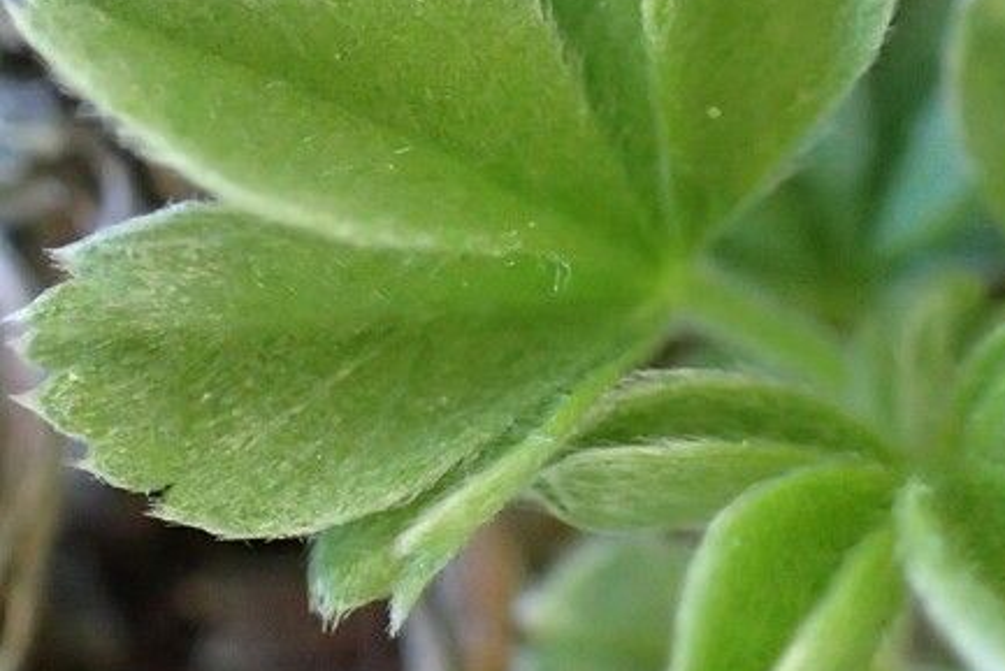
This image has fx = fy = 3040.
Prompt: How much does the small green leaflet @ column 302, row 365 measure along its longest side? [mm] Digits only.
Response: 13

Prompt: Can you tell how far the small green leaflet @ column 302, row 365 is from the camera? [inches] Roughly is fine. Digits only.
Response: 3

